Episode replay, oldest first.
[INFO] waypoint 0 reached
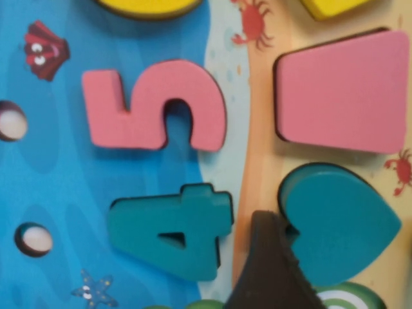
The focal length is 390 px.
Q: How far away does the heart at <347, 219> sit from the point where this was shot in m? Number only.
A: 0.115
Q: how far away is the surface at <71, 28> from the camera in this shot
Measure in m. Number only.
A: 0.108
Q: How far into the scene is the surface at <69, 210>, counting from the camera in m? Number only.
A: 0.122
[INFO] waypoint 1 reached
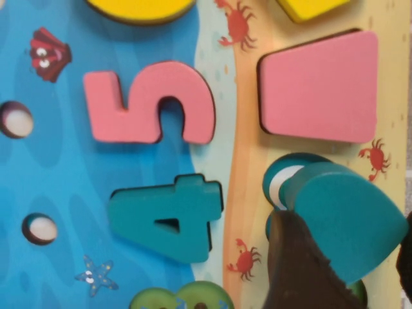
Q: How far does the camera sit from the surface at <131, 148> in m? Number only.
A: 0.127
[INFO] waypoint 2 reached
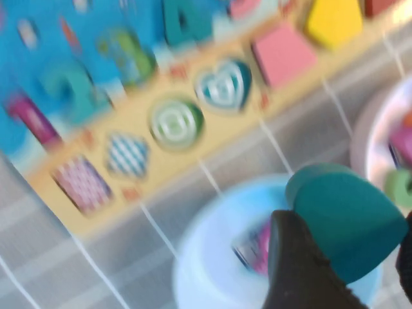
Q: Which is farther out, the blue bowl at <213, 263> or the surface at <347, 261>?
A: blue bowl at <213, 263>
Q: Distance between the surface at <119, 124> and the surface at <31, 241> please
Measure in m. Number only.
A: 0.100
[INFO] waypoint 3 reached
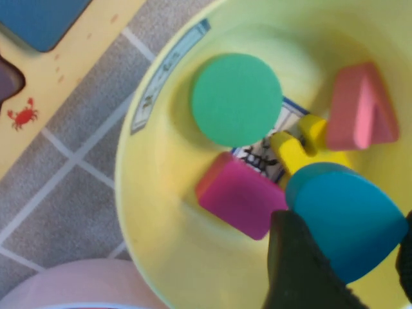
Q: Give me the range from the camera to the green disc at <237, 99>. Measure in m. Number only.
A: 0.139
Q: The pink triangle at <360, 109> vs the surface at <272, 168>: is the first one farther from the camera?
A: no
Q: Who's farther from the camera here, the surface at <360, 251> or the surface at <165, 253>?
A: surface at <165, 253>
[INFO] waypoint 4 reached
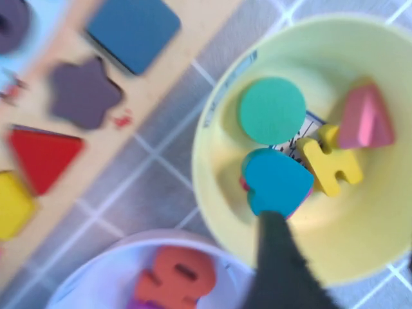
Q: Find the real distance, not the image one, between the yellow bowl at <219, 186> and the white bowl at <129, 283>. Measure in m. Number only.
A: 0.079
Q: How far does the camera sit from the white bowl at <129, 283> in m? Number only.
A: 0.232
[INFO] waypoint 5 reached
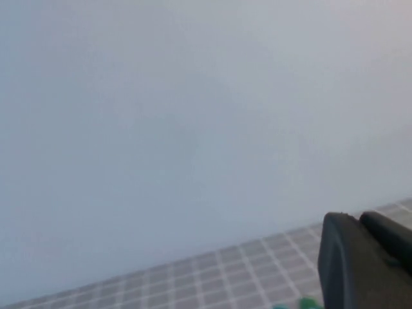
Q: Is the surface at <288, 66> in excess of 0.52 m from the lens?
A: yes
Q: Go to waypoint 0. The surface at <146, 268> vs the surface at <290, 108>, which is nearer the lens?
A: surface at <290, 108>
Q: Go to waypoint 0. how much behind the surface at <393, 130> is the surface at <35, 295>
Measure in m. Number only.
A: 0.024
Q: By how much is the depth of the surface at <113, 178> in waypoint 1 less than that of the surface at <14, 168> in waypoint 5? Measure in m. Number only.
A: 0.602
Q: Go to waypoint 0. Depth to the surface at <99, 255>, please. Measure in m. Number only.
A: 0.126
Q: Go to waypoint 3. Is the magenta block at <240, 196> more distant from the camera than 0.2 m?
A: no
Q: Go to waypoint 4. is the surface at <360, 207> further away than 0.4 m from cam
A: no
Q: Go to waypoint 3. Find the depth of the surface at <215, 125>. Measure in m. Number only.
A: 0.141
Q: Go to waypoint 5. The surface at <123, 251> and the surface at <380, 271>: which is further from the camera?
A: surface at <123, 251>
